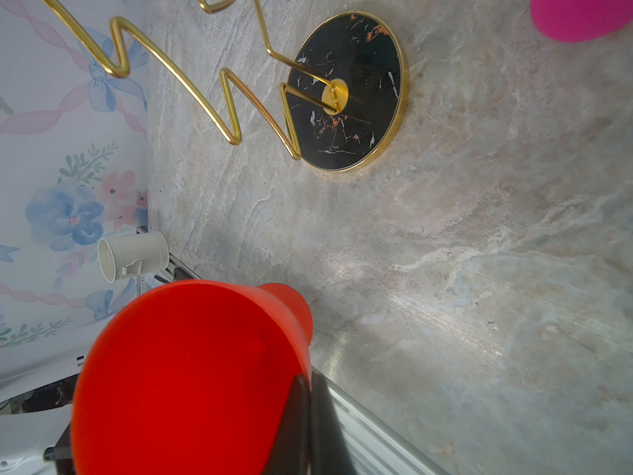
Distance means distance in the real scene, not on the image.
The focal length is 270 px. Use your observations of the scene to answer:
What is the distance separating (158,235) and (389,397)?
58.0cm

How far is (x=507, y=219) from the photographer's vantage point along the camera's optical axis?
0.247 metres

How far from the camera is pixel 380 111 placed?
27.7 cm

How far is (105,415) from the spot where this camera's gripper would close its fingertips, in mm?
77

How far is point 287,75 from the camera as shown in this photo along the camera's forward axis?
360 mm

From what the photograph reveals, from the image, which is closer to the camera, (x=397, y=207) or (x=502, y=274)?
(x=502, y=274)

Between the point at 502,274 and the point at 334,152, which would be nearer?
the point at 502,274

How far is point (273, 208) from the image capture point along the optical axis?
411 mm

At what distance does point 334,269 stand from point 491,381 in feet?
0.662

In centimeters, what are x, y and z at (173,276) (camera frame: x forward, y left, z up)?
(61.2, 33.6, -8.5)

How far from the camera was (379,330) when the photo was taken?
1.109 ft

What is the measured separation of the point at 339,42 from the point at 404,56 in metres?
0.072

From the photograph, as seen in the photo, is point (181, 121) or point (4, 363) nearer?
point (4, 363)

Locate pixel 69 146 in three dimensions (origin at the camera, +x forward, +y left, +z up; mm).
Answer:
(542, 521, 180)

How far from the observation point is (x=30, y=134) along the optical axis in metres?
0.489

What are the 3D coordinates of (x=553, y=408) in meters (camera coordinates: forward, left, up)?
(0.248, -0.215, -0.145)

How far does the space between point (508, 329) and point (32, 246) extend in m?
0.844

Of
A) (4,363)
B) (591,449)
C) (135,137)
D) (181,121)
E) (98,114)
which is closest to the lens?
(591,449)

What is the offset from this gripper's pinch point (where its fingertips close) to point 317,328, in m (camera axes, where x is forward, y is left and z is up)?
(0.301, -0.004, -0.077)

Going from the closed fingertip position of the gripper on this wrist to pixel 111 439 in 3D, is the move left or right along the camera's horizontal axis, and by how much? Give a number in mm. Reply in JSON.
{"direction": "left", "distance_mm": 73}

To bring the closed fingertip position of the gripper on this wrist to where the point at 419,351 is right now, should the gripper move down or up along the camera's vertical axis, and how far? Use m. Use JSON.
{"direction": "down", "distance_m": 0.073}

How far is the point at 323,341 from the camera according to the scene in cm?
39.2

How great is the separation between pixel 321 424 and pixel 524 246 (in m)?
0.256

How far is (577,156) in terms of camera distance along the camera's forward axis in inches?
8.50

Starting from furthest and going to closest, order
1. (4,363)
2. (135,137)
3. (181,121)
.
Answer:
(135,137)
(181,121)
(4,363)

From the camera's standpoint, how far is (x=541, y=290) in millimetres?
241

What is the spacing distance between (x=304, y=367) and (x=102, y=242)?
675 mm
